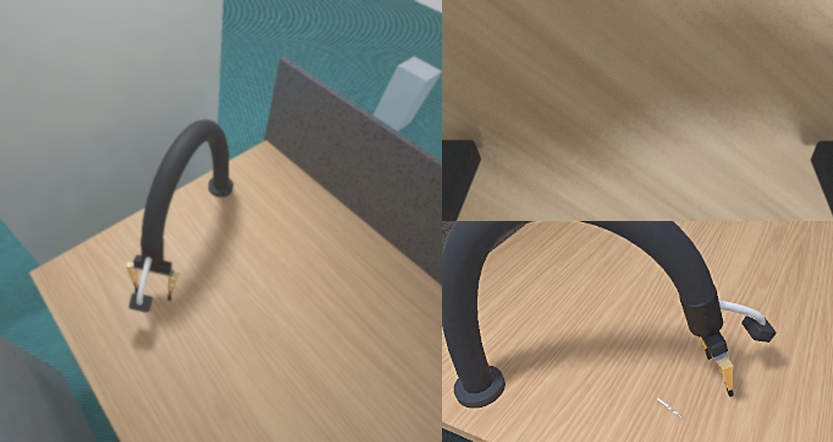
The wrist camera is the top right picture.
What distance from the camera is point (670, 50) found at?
0.331 feet

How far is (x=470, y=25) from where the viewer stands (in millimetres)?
98

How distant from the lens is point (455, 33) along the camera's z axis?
0.326 feet

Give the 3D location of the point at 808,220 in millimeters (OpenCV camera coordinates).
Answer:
(52, 33, 124)

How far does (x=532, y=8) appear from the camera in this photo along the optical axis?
9.7 centimetres

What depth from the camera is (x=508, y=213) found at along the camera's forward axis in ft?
0.403

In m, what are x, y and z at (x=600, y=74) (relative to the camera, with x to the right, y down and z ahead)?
(-0.010, -0.009, 0.104)

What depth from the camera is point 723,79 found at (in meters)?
0.104

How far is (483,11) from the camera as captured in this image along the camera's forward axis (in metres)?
0.097

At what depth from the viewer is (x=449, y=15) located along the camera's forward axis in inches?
3.83

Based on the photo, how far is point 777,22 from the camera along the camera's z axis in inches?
3.85
